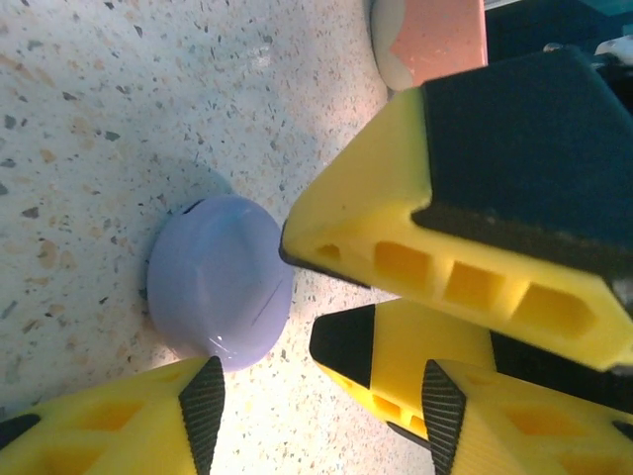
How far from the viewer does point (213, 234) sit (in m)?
0.096

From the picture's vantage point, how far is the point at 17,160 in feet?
0.240

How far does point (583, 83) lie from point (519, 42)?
578 millimetres

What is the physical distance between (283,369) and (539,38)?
588 millimetres

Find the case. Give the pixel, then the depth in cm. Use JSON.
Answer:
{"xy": [220, 280], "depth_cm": 9.6}

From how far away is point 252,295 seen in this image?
10.6cm

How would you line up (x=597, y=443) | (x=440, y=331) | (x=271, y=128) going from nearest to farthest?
(x=597, y=443)
(x=440, y=331)
(x=271, y=128)

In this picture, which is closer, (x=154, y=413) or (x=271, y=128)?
(x=154, y=413)

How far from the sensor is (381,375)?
11.3cm

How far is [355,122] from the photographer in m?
0.250

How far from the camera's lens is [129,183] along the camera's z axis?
0.312 ft

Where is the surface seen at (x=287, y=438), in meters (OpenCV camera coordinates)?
(-0.012, 0.081, 0.153)

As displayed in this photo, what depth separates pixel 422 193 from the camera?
0.187 feet

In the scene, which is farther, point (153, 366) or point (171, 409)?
point (153, 366)

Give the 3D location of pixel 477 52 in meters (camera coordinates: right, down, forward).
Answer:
(0.106, -0.122, 0.252)

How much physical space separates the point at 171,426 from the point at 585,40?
64.5cm

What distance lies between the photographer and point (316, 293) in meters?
0.185
